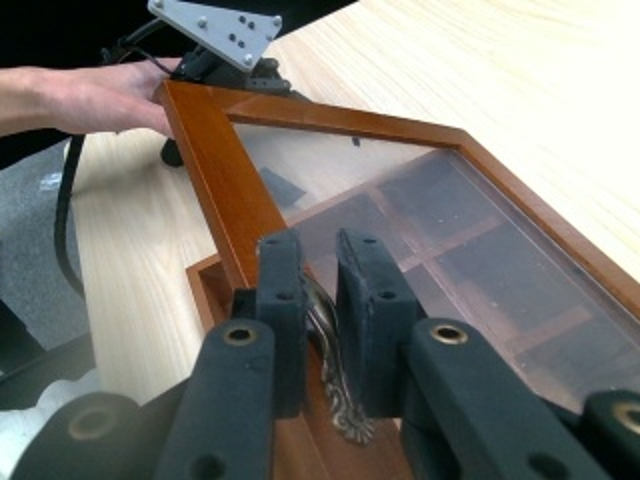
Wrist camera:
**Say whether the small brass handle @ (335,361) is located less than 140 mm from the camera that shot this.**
Yes.

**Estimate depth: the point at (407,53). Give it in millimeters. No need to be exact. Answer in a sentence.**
Measured from the camera, the point at (407,53) is 452 mm away.

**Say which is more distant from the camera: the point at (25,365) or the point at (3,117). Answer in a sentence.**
Looking at the point at (25,365) and the point at (3,117), the one further back is the point at (25,365).

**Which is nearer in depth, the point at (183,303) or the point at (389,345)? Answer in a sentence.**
Between the point at (389,345) and the point at (183,303), the nearer to the camera turns out to be the point at (389,345).

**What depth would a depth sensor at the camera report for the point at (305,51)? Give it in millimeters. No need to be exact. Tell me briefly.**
The depth of the point at (305,51) is 488 mm.

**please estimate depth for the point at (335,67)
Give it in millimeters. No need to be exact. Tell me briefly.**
The point at (335,67) is at a depth of 460 mm.

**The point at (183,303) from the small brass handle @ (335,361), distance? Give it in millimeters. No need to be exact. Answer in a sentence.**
The point at (183,303) and the small brass handle @ (335,361) are 250 mm apart.

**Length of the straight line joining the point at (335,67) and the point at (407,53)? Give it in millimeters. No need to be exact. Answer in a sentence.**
Measured point to point, the point at (335,67) and the point at (407,53) are 74 mm apart.

